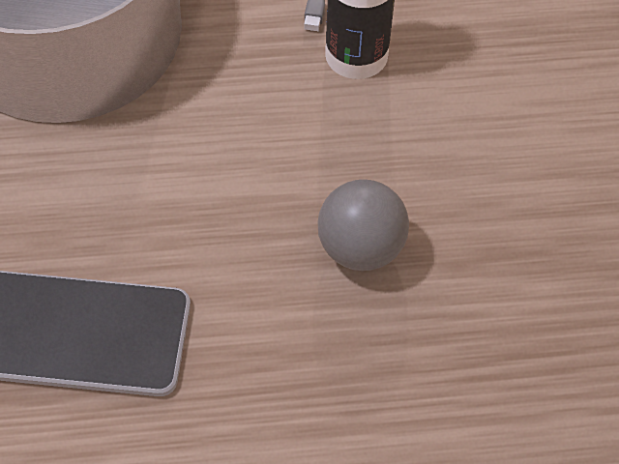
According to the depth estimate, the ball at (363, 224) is 71 centimeters from the camera.
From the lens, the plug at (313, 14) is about 85 centimeters away.
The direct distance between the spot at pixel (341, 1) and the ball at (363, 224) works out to 16 centimeters.
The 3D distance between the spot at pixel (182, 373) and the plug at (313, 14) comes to 29 centimeters.
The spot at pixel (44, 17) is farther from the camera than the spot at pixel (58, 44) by 11 centimeters.
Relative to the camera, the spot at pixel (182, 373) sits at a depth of 72 centimeters.
